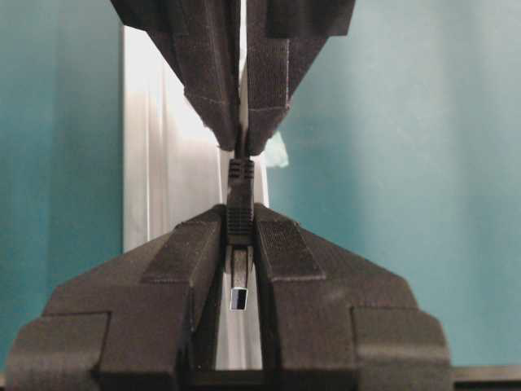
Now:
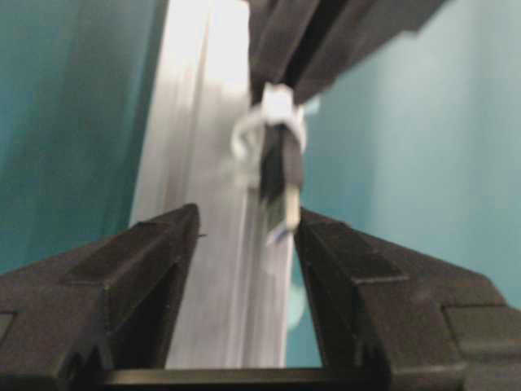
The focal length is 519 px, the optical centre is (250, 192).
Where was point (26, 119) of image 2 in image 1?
out of view
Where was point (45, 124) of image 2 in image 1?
out of view
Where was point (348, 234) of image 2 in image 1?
on the gripper
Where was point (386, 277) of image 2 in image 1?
on the gripper
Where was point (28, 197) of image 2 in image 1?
out of view
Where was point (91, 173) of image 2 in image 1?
out of view
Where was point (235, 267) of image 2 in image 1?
out of view
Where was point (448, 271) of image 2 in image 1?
on the gripper
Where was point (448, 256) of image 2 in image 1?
out of view
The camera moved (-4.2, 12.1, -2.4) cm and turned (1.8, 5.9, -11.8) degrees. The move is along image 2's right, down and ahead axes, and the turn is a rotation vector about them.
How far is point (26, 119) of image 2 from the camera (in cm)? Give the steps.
Same point in image 1: out of view, so can't triangulate
Depth ~ 21.9 cm
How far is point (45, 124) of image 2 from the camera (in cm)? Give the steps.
Same point in image 1: out of view, so can't triangulate
Depth ~ 22.0 cm
